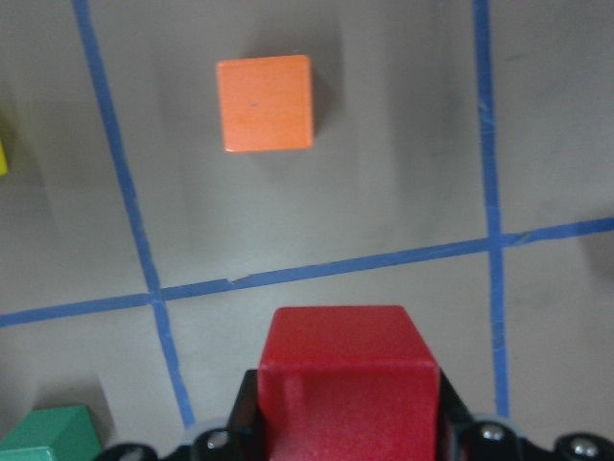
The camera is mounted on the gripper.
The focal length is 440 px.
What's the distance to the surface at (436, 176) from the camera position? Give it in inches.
Roughly 11.8 inches
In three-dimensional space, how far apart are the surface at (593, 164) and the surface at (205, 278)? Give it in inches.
Roughly 11.0 inches
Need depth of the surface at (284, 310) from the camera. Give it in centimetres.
Roughly 16.8 centimetres
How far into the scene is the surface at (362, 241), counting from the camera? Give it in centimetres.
Roughly 31.4 centimetres
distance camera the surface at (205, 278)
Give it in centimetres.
Roughly 32.4 centimetres
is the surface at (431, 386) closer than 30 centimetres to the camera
Yes
